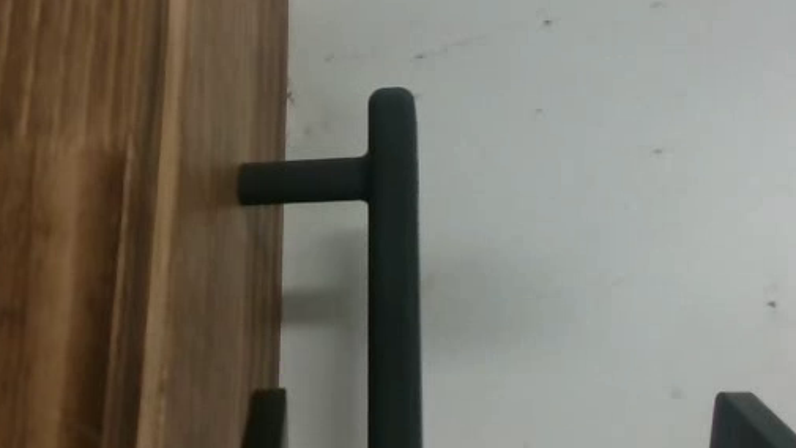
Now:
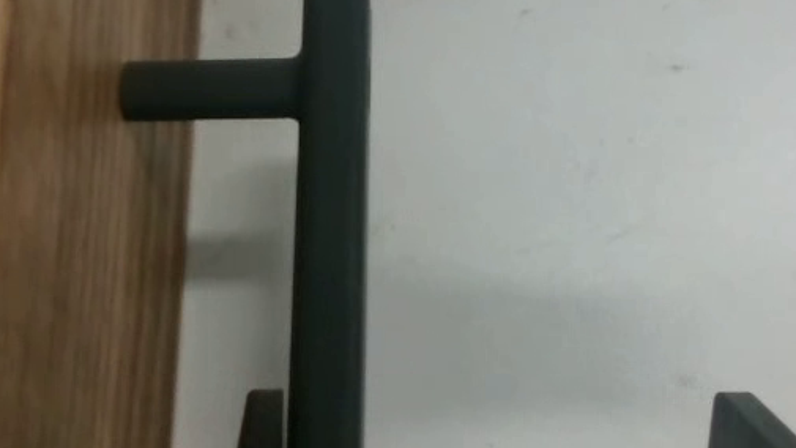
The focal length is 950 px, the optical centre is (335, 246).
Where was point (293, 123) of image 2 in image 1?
[363, 204]
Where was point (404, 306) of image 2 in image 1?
[450, 341]
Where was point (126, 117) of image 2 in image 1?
[242, 203]
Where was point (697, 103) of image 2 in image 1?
[674, 178]
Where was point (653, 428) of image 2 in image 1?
[647, 430]
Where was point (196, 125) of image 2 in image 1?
[284, 204]
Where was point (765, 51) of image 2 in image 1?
[726, 136]
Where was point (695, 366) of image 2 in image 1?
[679, 381]
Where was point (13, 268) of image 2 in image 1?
[185, 311]
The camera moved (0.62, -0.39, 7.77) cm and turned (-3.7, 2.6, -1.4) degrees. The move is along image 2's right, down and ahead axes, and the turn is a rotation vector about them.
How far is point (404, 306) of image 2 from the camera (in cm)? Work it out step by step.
Match in image 1: (450, 341)
Lens distortion: small
Corrected for the turn = (450, 341) rotated by (3.7, -2.6, 1.4) degrees = (404, 281)
Shift in y = 281 - 306 = -25 px
Pixels from centre = 281 - 246 = 35 px
Depth = (focal length · move down - pixels from centre · move ahead) / shift = (950 · (-0.39) - 35 · 7.77) / (-25) = (-370.5 - 271.95) / (-25) = -642.45 / (-25) = 25.7 cm
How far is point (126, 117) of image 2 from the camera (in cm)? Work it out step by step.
Match in image 1: (242, 203)
Lens distortion: small
Corrected for the turn = (242, 203) rotated by (3.7, -2.6, 1.4) degrees = (199, 138)
Shift in x = 199 - 126 = 73 px
Pixels from centre = 199 - 335 = -136 px
Depth = (focal length · move right - pixels from centre · move ahead) / shift = (950 · 0.62 - (-136) · 7.77) / 73 = (589 - (-1056.72)) / 73 = 1645.72 / 73 = 22.5 cm
